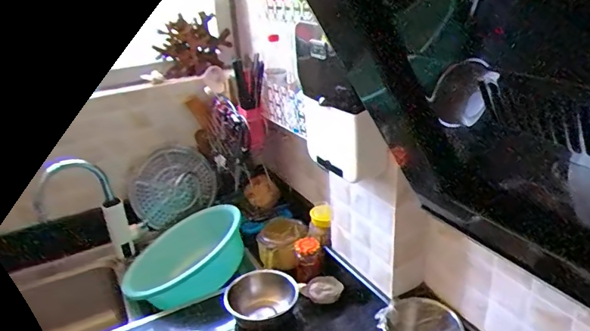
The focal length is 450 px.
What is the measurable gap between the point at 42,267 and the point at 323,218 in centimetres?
79.6

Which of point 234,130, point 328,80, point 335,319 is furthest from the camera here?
point 234,130

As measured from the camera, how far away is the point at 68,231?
1.293 metres

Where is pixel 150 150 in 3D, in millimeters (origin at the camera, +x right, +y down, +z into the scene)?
(-411, -44, 1284)

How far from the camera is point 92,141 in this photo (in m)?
1.186

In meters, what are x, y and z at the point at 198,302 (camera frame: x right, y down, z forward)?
(-0.240, 0.341, 1.119)

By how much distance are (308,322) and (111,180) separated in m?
0.686

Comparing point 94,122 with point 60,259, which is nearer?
point 94,122

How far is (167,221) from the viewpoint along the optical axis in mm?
1433

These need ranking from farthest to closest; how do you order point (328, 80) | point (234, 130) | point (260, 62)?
point (234, 130), point (260, 62), point (328, 80)

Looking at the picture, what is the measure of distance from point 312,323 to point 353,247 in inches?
7.83

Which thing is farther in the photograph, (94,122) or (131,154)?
(131,154)

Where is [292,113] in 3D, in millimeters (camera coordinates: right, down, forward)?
(-6, -126, 1099)

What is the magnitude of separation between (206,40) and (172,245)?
61.1 centimetres

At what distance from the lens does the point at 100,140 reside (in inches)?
46.62

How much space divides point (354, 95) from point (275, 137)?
0.499m

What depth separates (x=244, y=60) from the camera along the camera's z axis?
47.10 inches

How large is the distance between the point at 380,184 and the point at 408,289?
0.920 feet

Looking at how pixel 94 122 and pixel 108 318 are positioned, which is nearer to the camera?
pixel 94 122

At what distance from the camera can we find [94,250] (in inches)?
51.30

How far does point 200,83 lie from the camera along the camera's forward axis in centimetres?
132.8

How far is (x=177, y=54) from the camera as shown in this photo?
4.131ft

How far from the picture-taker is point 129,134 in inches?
47.45
